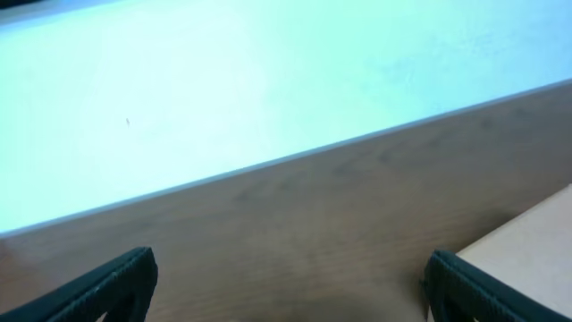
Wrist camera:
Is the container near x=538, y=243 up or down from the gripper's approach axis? Down.
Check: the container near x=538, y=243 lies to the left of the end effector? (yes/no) No.
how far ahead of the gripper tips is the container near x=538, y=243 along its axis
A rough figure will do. Approximately 13 centimetres.
